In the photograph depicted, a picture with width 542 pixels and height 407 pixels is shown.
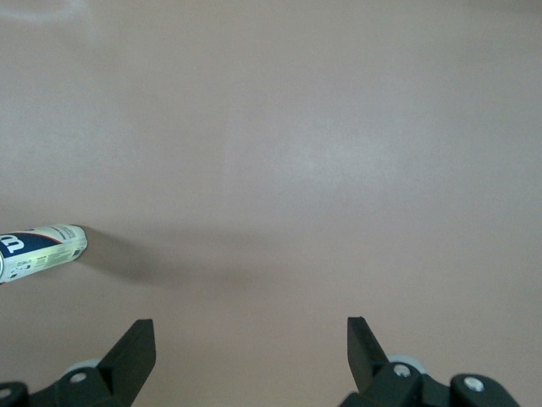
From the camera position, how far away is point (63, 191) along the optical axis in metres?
0.651

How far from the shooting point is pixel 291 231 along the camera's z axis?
638 millimetres

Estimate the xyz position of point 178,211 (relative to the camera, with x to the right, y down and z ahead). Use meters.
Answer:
(-0.186, 0.013, 0.644)

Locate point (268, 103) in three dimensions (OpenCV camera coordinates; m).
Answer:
(-0.008, -0.195, 0.627)

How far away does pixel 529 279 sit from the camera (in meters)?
0.625

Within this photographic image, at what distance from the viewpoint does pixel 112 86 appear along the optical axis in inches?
25.03

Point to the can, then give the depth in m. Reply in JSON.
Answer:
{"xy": [42, 248], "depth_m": 0.532}

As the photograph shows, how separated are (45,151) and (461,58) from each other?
2.711 feet

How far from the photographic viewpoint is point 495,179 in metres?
0.617

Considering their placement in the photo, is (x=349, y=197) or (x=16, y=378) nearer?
(x=349, y=197)

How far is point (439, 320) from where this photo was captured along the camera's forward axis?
0.636 metres

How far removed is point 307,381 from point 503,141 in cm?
60.0

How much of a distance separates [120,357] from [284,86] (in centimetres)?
58.5

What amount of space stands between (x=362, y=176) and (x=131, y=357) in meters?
0.562

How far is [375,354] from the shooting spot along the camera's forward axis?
115mm

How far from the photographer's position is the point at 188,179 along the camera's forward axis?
640 mm
